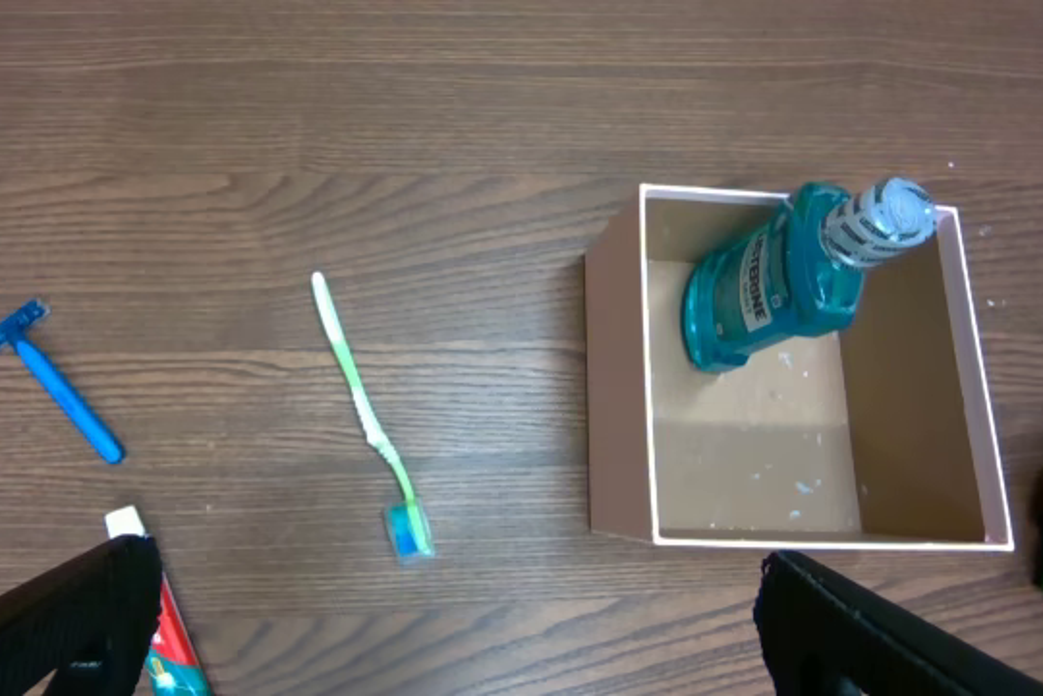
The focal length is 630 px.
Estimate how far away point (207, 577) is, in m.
0.36
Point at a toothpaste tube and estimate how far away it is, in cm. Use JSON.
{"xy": [172, 666], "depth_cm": 33.7}
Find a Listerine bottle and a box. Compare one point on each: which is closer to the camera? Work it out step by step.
Listerine bottle: pixel (773, 289), depth ≈ 31.4 cm
Box: pixel (825, 447), depth ≈ 41.6 cm
Compare the depths: 31.4 < 41.6
Closer to the camera: Listerine bottle
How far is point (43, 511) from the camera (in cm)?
36.3
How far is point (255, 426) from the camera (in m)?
0.39
